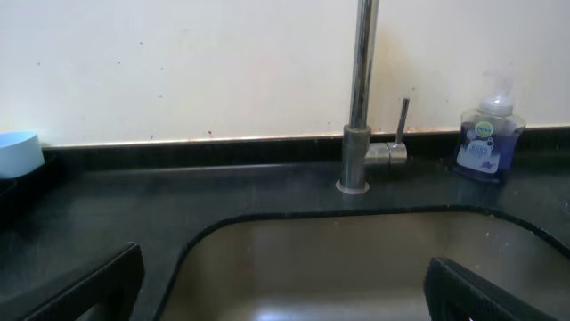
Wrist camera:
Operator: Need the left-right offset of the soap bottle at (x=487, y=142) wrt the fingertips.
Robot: 10.9 in to the right
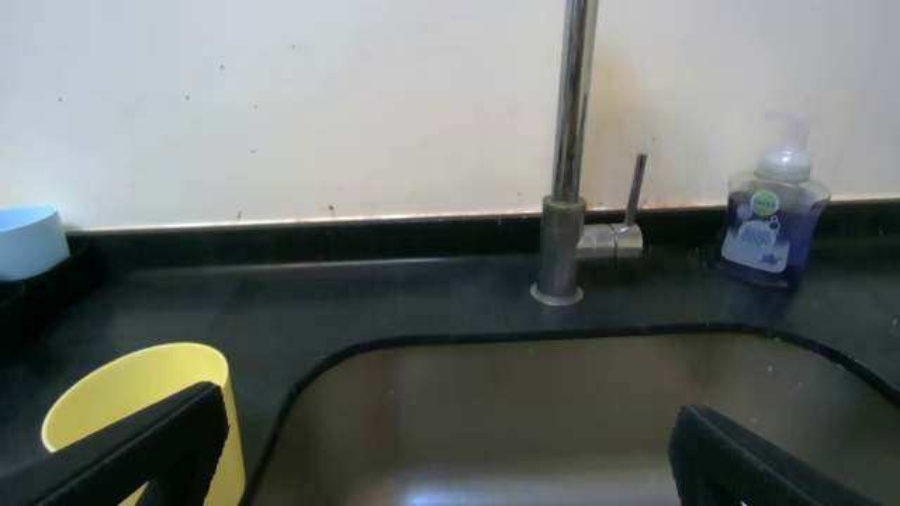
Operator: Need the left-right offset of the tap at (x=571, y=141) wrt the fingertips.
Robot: 3.5 in to the right
